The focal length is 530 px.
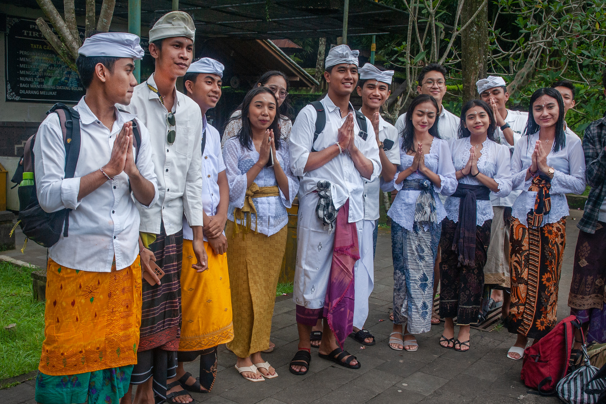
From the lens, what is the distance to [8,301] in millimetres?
4672

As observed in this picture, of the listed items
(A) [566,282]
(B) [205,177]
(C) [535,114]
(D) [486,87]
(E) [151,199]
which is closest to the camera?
(E) [151,199]

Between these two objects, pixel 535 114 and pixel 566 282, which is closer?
pixel 535 114

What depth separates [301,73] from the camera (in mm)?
9750

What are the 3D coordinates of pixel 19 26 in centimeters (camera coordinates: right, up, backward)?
(-420, 260, -786)

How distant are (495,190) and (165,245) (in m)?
2.74

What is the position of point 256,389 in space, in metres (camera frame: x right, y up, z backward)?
(-0.30, -1.21, -3.44)

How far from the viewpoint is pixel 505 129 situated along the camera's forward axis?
507cm

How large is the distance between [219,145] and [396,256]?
1755 mm

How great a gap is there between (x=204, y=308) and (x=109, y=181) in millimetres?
1034

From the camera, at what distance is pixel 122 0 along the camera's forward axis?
713 cm

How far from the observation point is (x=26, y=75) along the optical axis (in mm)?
8047

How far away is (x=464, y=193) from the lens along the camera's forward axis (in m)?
4.35

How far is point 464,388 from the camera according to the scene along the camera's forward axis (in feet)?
11.7

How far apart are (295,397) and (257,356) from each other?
48 centimetres

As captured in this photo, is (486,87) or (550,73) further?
(550,73)

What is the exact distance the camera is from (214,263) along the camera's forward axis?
3.22 m

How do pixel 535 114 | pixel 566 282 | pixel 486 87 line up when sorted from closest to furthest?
1. pixel 535 114
2. pixel 486 87
3. pixel 566 282

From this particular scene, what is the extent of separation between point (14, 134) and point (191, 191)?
21.1 ft

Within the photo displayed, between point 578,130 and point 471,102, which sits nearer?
point 471,102

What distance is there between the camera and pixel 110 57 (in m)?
2.45

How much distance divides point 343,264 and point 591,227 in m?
1.76

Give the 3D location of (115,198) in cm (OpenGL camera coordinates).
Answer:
(-88, 2, -249)
